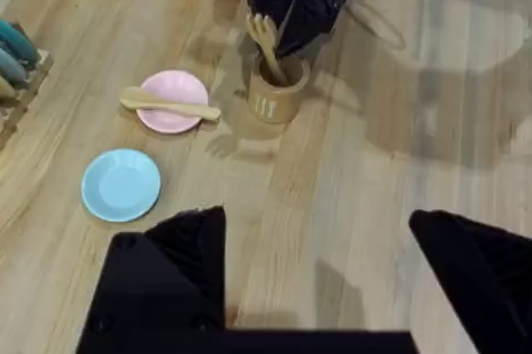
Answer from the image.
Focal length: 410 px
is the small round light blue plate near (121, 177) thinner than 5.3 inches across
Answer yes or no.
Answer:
yes
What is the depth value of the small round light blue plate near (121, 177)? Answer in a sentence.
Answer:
I'd estimate 16.5 inches.
